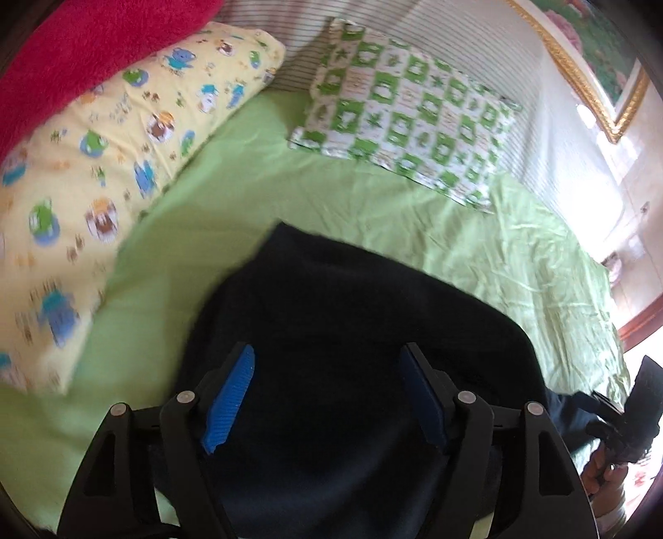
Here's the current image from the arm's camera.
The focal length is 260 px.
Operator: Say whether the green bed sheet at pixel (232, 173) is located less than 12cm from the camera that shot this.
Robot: no
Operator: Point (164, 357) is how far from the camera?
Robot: About 15.2cm from the camera.
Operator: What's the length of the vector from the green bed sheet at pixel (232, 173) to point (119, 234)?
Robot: It's about 14.6cm.
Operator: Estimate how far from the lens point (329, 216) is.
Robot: Estimated at 26.6cm.
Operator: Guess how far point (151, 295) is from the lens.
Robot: It's about 16.8cm away.
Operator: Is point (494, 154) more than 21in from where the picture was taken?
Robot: no
